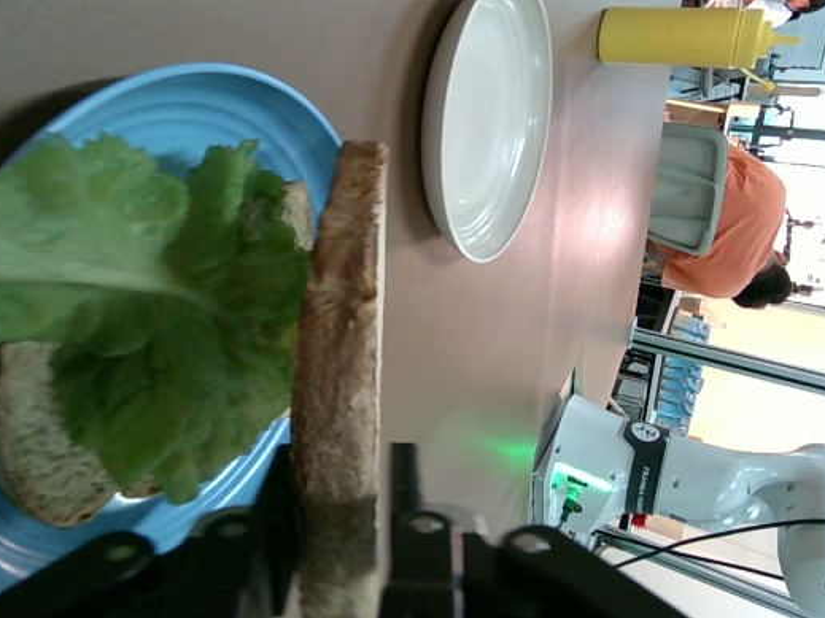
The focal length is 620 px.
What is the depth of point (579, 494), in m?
0.86
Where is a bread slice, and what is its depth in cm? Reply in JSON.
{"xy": [336, 399], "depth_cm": 12.7}
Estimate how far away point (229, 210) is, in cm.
19.6
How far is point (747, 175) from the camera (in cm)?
206.8
